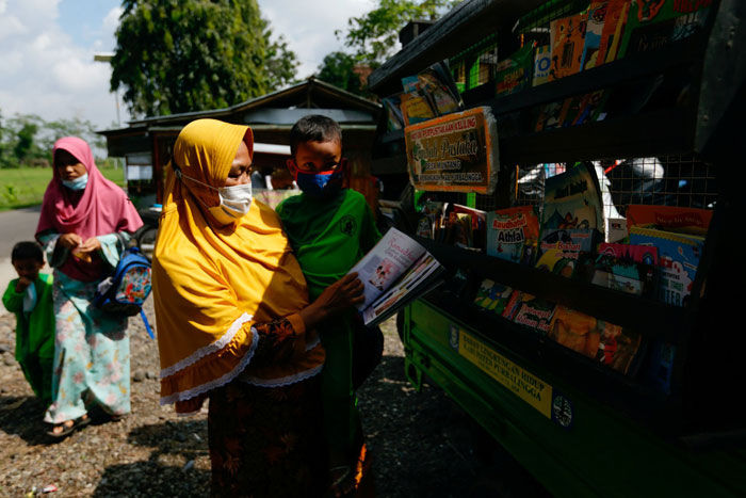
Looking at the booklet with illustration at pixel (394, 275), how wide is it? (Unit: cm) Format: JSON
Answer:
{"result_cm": 22}
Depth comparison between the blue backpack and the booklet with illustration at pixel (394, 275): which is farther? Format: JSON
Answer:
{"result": "blue backpack"}
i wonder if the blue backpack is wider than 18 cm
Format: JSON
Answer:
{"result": true}
